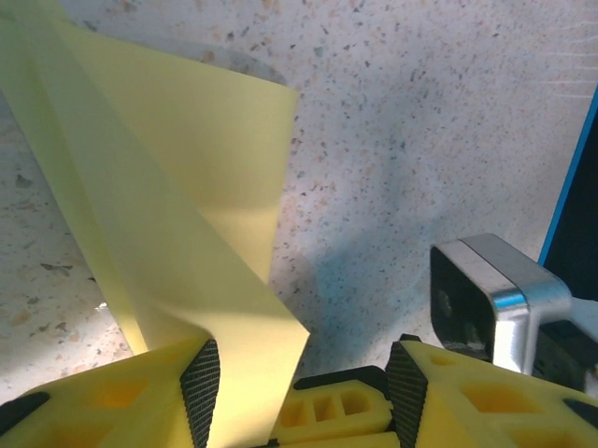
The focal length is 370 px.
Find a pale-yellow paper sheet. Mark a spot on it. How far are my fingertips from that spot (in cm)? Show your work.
Where the fingertips would meet: pixel (303, 357), depth ≈ 9.3 cm
Pale-yellow paper sheet: pixel (161, 148), depth ≈ 9.3 cm
Forward = object depth − fingertip depth = 9.3 − 9.3 = 0.0 cm
Right of the fingertips ≈ -3.7 cm
Down from the fingertips ≈ -5.3 cm
Distance = √(forward² + right² + down²) = √(0.0² + (-3.7)² + (-5.3)²) = 6.5 cm
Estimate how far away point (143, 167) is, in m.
0.083
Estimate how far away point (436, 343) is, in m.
0.299
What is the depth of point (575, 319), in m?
0.098
